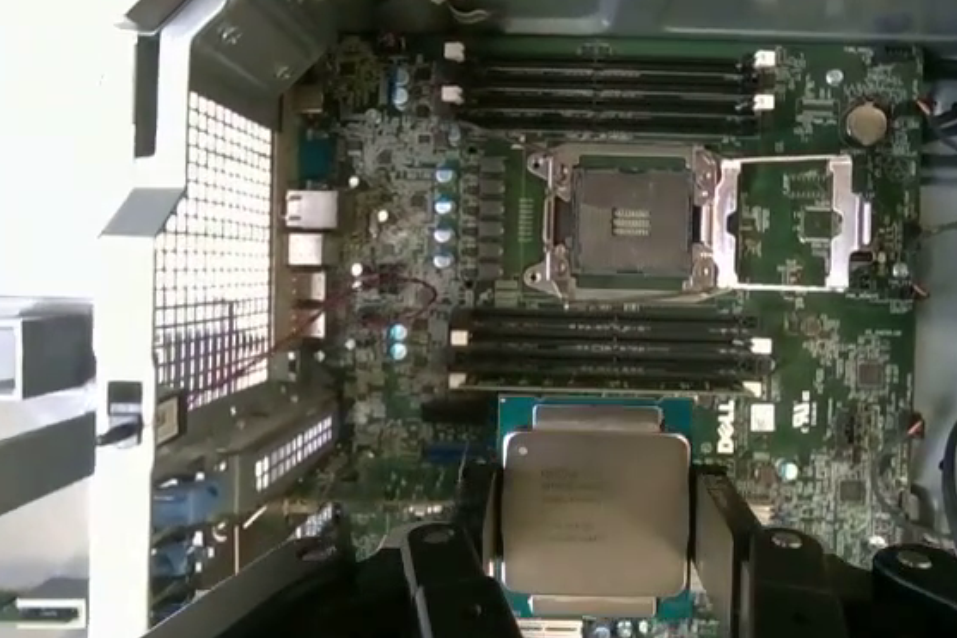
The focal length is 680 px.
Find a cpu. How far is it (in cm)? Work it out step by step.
Location: (597, 511)
Endpoints: (591, 401), (591, 614)
Apparent size = 614 − 401 = 213 px
Actual size ≈ 4.9 cm
Distance = focal length × actual size ÷ apparent size = 680 × 4.9 ÷ 213 = 15.6 cm
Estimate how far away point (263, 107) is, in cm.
29.1
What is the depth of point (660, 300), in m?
0.337
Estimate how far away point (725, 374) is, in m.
0.334
